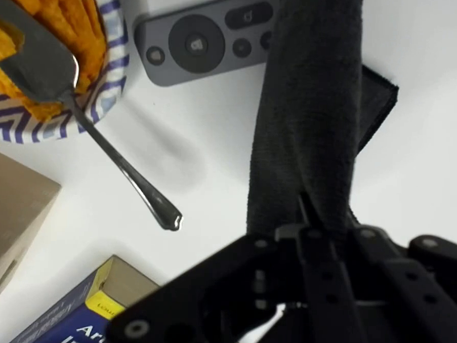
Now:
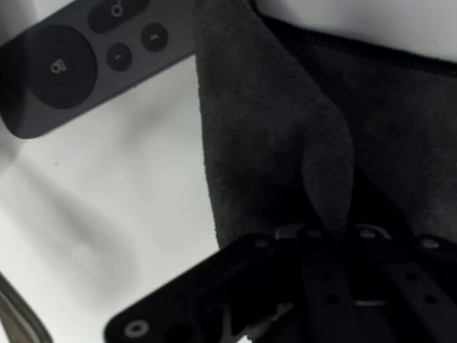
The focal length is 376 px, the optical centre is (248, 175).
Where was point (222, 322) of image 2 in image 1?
on the gripper
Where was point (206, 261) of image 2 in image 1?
on the gripper
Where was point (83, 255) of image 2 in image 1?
[163, 163]
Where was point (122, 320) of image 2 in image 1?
on the gripper
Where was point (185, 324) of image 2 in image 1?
on the gripper
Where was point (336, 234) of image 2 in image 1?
on the gripper
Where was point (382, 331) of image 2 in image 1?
on the gripper
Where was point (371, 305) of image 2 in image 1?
on the gripper
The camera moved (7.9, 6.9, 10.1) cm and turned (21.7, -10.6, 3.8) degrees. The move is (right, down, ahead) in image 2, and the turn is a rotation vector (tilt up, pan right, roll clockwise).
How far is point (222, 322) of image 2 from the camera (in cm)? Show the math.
Match in image 1: it moves with the camera, so can't triangulate
Estimated depth ≈ 10.2 cm
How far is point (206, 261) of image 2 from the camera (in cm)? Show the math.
Match in image 1: it moves with the camera, so can't triangulate
Estimated depth ≈ 11.1 cm
